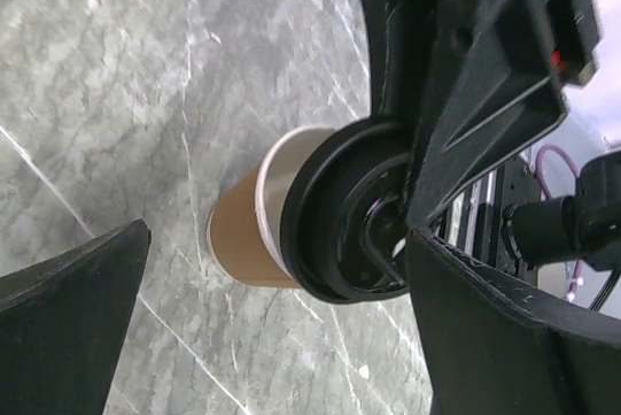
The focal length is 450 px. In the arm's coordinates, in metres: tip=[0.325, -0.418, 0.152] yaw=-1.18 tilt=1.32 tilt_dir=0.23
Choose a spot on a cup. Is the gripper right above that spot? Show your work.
Cup: at (242, 241)
Going straight down, the gripper lands at: (154, 288)
Error right in the image ≈ 0.028 m
Error up in the image ≈ 0.020 m
Image right, in the arm's axes = (cos(yaw), sin(yaw)) = (cos(-1.18), sin(-1.18)) = (0.381, -0.925)
Image up, in the arm's axes = (-sin(yaw), cos(yaw)) = (0.925, 0.381)
Move = error right * image right + error up * image up = 0.028 * (0.381, -0.925) + 0.020 * (0.925, 0.381) = (0.029, -0.018) m
New position = tip + move = (0.325, -0.418) + (0.029, -0.018) = (0.354, -0.436) m
Distance to move = sqrt(0.029^2 + (-0.018)^2) = 0.034 m
Lined up (within 0.02 m)? 0.034 >= 0.02, so no
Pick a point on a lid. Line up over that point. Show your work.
Lid: at (346, 215)
Going straight down, the gripper lands at: (154, 288)
Error right in the image ≈ 0.032 m
Error up in the image ≈ 0.014 m
Image right, in the arm's axes = (cos(yaw), sin(yaw)) = (cos(-1.18), sin(-1.18)) = (0.381, -0.925)
Image up, in the arm's axes = (-sin(yaw), cos(yaw)) = (0.925, 0.381)
Move = error right * image right + error up * image up = 0.032 * (0.381, -0.925) + 0.014 * (0.925, 0.381) = (0.025, -0.024) m
New position = tip + move = (0.325, -0.418) + (0.025, -0.024) = (0.350, -0.442) m
Distance to move = sqrt(0.025^2 + (-0.024)^2) = 0.035 m
Lined up to begin with (within 0.02 m)? 0.035 >= 0.02, so no
